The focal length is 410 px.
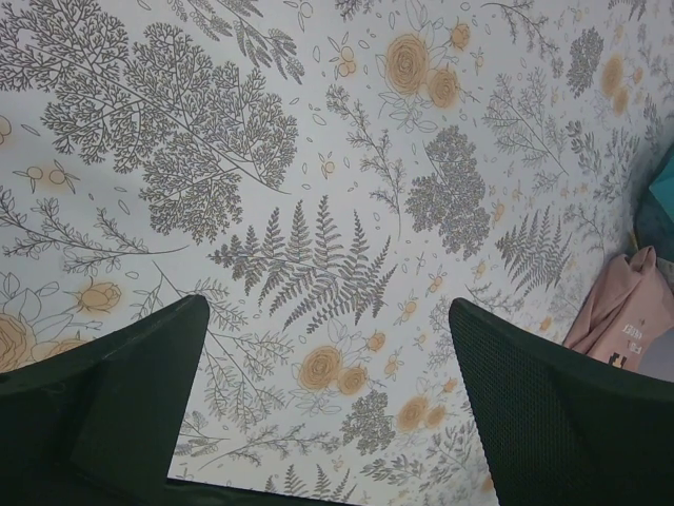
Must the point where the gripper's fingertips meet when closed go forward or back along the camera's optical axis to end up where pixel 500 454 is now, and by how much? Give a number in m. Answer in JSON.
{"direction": "back", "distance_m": 0.044}

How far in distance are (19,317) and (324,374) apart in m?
0.211

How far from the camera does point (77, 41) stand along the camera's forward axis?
0.613 ft

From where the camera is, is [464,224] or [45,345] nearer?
[45,345]

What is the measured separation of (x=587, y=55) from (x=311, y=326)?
0.372 metres

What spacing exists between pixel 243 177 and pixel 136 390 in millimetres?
171

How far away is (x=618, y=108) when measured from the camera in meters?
0.457

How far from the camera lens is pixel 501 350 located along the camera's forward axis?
10.4 cm

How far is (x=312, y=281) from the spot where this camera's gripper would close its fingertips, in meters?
0.151

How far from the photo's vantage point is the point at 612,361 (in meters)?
0.594

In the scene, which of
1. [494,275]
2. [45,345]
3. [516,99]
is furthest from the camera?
[494,275]

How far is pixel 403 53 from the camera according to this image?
28.3cm

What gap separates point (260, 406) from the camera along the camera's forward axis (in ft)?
1.017

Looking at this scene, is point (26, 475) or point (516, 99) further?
point (516, 99)

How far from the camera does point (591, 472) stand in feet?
0.227

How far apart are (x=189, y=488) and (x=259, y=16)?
316 mm

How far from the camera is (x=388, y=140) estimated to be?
29.9 centimetres

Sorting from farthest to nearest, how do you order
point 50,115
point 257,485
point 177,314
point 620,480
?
point 257,485 → point 50,115 → point 177,314 → point 620,480

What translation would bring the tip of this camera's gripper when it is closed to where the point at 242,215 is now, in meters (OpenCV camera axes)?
(-0.052, -0.044, 0.107)

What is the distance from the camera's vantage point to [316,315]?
31.2 cm

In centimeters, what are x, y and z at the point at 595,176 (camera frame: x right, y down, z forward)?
(31.0, -9.3, 47.5)

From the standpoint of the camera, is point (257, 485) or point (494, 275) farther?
point (494, 275)

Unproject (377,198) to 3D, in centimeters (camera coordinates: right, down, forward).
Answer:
(3.7, -4.4, 31.0)

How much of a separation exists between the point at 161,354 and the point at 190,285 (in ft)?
0.477

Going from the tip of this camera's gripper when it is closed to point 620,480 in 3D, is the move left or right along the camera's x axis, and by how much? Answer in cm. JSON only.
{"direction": "right", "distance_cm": 4.7}

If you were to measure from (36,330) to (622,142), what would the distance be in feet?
1.960

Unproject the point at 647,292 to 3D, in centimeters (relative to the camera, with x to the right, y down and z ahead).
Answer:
(43.7, 4.9, 56.0)
